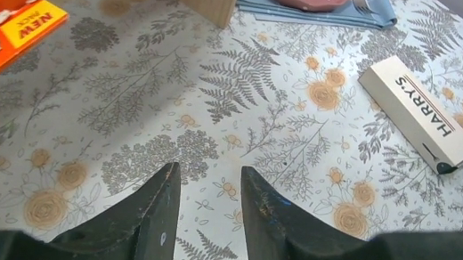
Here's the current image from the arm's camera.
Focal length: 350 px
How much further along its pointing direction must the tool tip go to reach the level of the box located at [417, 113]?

~0.23 m.

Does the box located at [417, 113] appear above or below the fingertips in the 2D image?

Above.

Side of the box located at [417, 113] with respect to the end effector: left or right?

Right.

